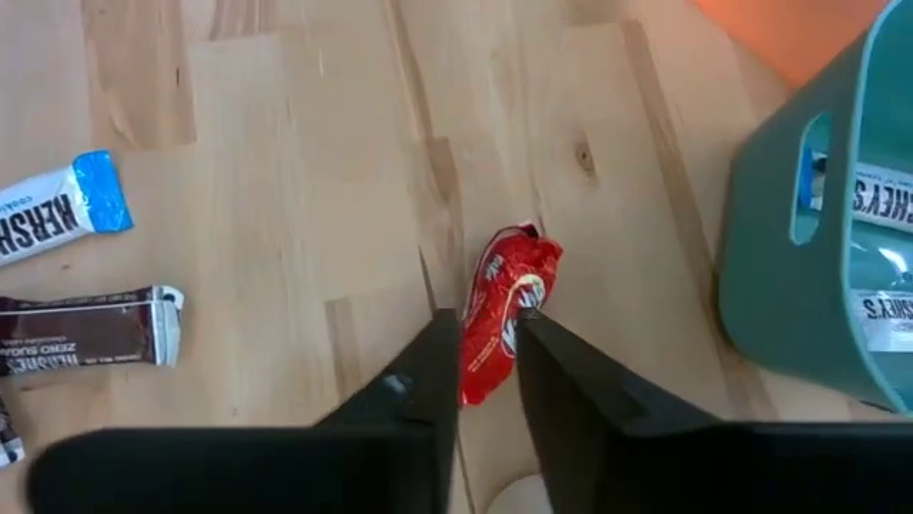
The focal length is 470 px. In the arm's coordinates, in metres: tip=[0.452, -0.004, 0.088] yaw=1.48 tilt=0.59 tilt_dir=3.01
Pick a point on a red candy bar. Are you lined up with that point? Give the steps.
Red candy bar: pixel (518, 263)
Going straight down, the gripper lands at: (477, 343)
Error right in the picture ~ 0.014 m
Error up in the picture ~ 0.027 m
Picture right, in the arm's axes = (cos(yaw), sin(yaw)) = (cos(1.48), sin(1.48)) = (0.091, 0.996)
Picture up, in the arm's axes = (-sin(yaw), cos(yaw)) = (-0.996, 0.091)
Move = error right * picture right + error up * picture up = 0.014 * (0.091, 0.996) + 0.027 * (-0.996, 0.091) = (-0.026, 0.016) m
Goal = tip + move = (0.452, -0.004) + (-0.026, 0.016) = (0.426, 0.012) m
Length of the move = sqrt((-0.026)**2 + 0.016**2) = 0.031 m
Lined up (within 0.02 m)? 0.031 >= 0.02, so no
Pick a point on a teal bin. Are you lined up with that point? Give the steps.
Teal bin: pixel (803, 256)
Going straight down, the gripper lands at: (477, 343)
Error right in the picture ~ 0.104 m
Error up in the picture ~ 0.027 m
Picture right, in the arm's axes = (cos(yaw), sin(yaw)) = (cos(1.48), sin(1.48)) = (0.091, 0.996)
Picture up, in the arm's axes = (-sin(yaw), cos(yaw)) = (-0.996, 0.091)
Move = error right * picture right + error up * picture up = 0.104 * (0.091, 0.996) + 0.027 * (-0.996, 0.091) = (-0.017, 0.106) m
Goal = tip + move = (0.452, -0.004) + (-0.017, 0.106) = (0.435, 0.102) m
Length of the move = sqrt((-0.017)**2 + 0.106**2) = 0.107 m
Lined up (within 0.02 m)? 0.107 >= 0.02, so no
